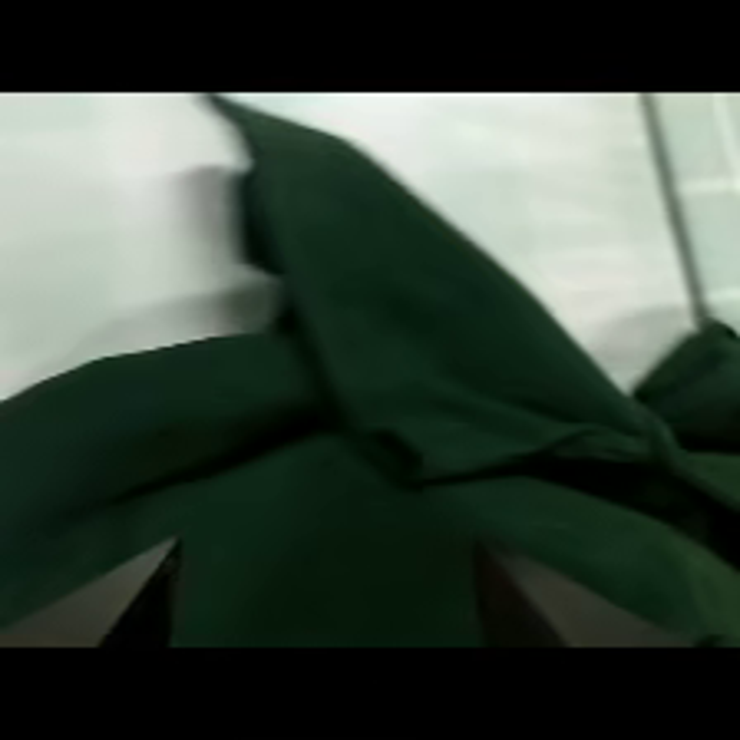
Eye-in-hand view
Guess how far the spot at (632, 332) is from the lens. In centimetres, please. The spot at (632, 332) sits about 32.2 centimetres away.
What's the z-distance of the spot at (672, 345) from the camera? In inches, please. 12.7 inches, roughly.
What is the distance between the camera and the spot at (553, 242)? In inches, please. I'd say 12.7 inches.
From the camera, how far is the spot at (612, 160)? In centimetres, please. Somewhere near 33.6 centimetres.
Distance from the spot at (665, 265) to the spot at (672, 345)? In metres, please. Close to 0.036 metres.
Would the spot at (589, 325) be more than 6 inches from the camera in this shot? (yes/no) Yes.
